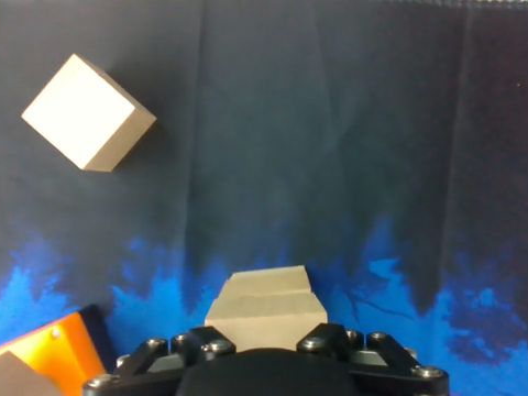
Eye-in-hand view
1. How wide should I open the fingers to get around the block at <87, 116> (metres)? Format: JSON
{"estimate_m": 0.078}
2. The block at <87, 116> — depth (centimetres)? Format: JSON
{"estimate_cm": 36.4}
